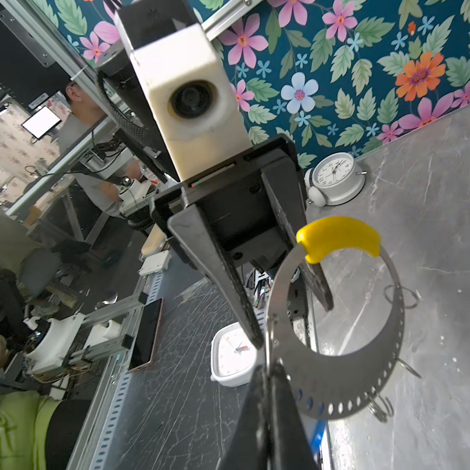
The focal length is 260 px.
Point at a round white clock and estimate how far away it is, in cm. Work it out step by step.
Position in the image: (334, 181)
Edges: (320, 162), (348, 200)
Size in pixels = sqrt((348 - 320)^2 + (200 - 162)^2) = 47 px
True size: about 11.4 cm
Depth = focal length * true size / size in pixels = 260 * 11.4 / 47 = 63.1 cm
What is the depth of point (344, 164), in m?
0.59
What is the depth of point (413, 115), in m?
0.66
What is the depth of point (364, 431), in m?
0.34
